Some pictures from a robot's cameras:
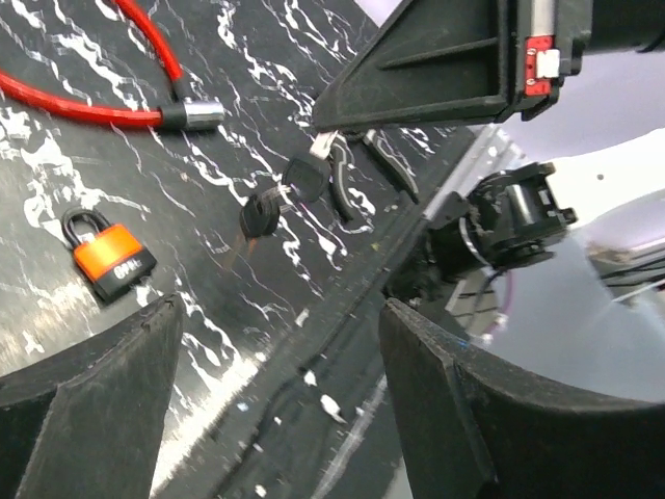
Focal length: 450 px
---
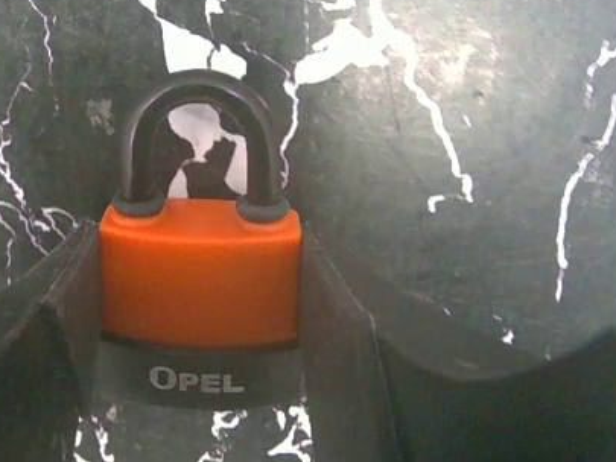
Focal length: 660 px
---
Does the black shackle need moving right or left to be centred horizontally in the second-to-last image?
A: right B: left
A

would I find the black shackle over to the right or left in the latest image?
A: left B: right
A

